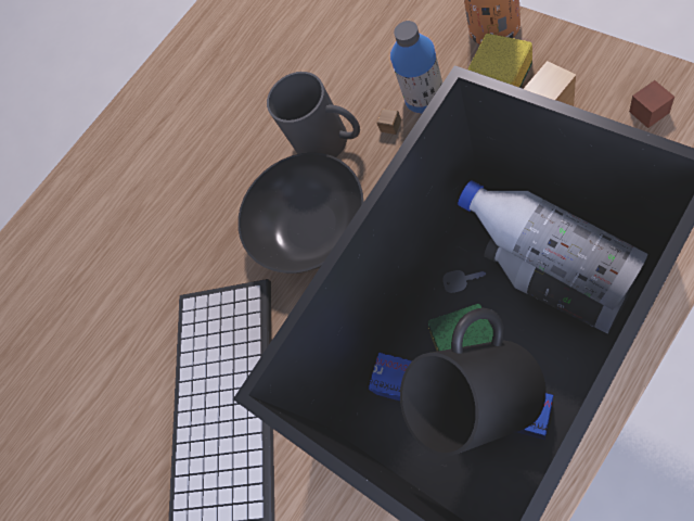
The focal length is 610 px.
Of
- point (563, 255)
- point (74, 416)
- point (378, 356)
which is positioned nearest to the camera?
point (563, 255)

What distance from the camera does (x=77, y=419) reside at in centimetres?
82.7

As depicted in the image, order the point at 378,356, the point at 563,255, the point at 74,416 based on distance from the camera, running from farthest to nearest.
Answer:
1. the point at 74,416
2. the point at 378,356
3. the point at 563,255

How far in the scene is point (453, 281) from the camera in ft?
2.416

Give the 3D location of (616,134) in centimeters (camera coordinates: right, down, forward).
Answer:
(23.6, -11.1, 51.9)

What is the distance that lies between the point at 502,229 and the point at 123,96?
2.402ft

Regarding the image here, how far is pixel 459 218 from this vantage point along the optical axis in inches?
30.29

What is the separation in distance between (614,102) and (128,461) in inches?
30.49

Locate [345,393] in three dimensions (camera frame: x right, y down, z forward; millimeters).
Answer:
(-2, 156, 714)

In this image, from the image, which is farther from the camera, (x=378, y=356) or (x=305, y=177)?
(x=305, y=177)

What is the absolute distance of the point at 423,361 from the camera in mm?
542

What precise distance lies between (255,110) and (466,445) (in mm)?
639

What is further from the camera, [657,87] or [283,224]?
[283,224]

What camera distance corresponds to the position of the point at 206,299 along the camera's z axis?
0.819 m

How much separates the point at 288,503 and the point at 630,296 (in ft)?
1.496

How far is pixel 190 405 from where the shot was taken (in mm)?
767

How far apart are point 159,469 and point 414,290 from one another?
387 mm

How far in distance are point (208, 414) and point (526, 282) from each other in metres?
0.414

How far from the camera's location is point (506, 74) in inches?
30.94

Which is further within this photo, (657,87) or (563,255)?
(657,87)

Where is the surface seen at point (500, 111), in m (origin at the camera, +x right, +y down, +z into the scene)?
(0.153, -0.149, 0.597)

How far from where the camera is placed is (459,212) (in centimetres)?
76.1

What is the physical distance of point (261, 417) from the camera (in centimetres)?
51.6
